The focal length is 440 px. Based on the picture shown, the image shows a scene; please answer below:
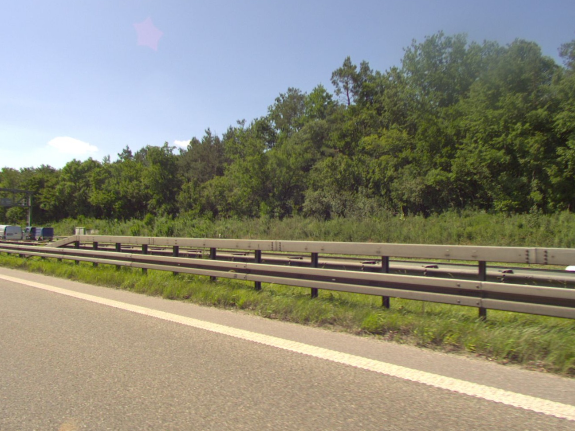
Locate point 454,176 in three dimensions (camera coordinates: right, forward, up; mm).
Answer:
(12079, 32547, 2779)

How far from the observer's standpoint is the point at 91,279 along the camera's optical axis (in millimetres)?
10783

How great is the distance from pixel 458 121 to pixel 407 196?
258 inches

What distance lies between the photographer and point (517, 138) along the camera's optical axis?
30783 millimetres

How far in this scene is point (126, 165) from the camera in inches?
2563

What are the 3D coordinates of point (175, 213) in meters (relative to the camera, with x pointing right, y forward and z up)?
(-13.93, 54.68, 0.19)

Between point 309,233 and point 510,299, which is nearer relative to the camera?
point 510,299

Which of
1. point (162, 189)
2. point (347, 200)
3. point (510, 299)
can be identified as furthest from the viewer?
point (162, 189)

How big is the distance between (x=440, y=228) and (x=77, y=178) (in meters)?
63.3

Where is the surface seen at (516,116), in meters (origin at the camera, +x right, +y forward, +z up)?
(15.28, 30.18, 6.41)

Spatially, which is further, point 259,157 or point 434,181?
point 259,157

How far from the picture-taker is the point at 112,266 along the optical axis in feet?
40.6

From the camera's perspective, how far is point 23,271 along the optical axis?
13711mm

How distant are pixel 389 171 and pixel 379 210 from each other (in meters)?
3.69

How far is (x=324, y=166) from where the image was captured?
39.3 meters

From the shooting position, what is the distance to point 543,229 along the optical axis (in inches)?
1032

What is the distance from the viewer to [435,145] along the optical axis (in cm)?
3564

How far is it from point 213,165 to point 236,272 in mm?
59069

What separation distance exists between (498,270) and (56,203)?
83793 millimetres

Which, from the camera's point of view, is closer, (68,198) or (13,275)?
(13,275)

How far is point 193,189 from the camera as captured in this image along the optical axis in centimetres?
5355

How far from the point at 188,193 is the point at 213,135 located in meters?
14.4

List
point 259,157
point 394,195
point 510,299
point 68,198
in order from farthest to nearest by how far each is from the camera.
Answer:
point 68,198 → point 259,157 → point 394,195 → point 510,299
